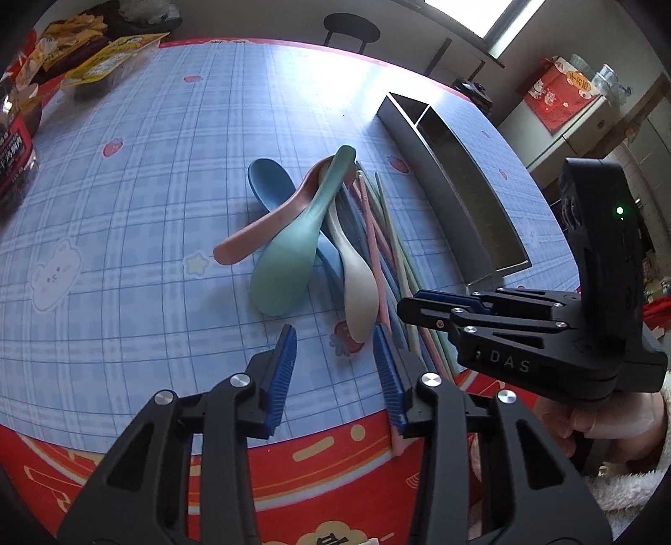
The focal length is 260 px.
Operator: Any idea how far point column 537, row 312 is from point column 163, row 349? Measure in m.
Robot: 0.242
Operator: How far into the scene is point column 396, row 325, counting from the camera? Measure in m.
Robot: 0.192
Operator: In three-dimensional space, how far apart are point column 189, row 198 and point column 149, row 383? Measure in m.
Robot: 0.141
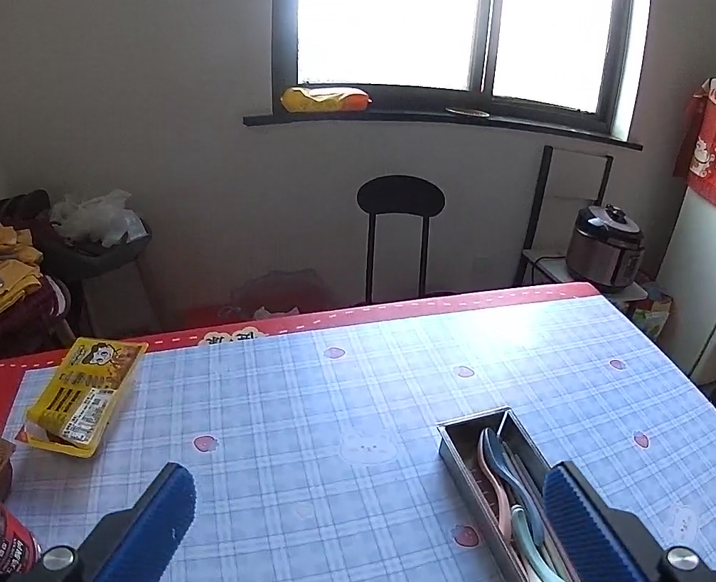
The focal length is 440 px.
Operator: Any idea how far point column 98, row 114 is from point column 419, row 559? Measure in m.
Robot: 1.271
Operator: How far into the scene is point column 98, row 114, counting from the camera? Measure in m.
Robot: 1.003
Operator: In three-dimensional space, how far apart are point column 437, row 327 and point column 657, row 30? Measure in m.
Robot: 1.725
